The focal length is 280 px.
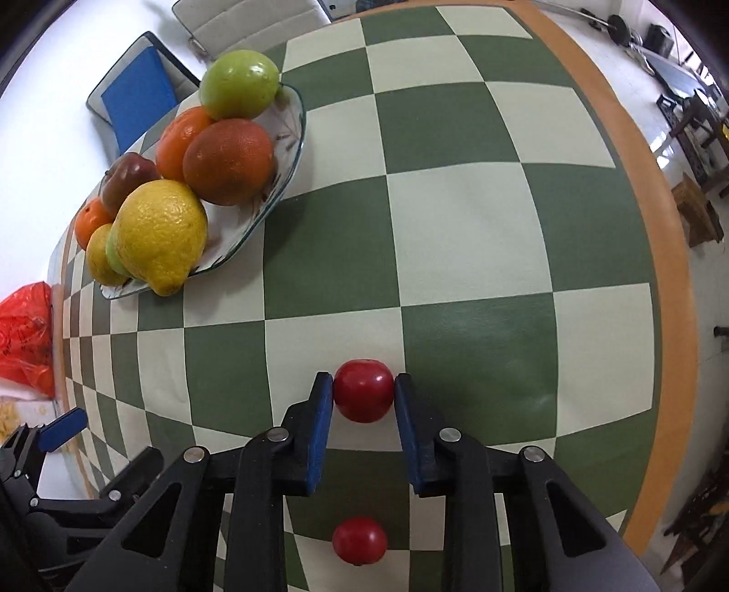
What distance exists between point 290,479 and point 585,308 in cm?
14.9

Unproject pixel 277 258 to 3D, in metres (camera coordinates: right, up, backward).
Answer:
(-0.050, 0.030, -0.159)

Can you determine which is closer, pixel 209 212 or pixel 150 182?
pixel 150 182

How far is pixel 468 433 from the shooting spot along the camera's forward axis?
12.3 centimetres

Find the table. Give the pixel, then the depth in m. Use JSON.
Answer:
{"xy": [456, 228], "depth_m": 0.133}

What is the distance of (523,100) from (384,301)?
16.5cm

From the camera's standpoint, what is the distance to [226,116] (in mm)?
123

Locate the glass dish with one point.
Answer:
(292, 150)

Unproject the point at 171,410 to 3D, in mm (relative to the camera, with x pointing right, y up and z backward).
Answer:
(-156, -83, -180)

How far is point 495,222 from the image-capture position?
127mm

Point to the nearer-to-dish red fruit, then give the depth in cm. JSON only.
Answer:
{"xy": [363, 390], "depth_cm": 11.6}

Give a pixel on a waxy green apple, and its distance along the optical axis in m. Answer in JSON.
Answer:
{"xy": [239, 84], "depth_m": 0.108}

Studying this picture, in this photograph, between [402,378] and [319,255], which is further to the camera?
[319,255]

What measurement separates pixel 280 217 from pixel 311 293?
0.178ft

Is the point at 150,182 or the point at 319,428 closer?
the point at 319,428

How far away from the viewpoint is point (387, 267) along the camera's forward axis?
141mm

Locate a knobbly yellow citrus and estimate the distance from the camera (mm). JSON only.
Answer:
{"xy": [160, 237], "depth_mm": 110}

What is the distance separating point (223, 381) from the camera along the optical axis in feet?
0.54

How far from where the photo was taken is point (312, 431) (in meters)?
0.08

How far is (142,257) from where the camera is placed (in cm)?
11.0

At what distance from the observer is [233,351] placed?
164 millimetres

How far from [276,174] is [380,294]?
3.67 inches
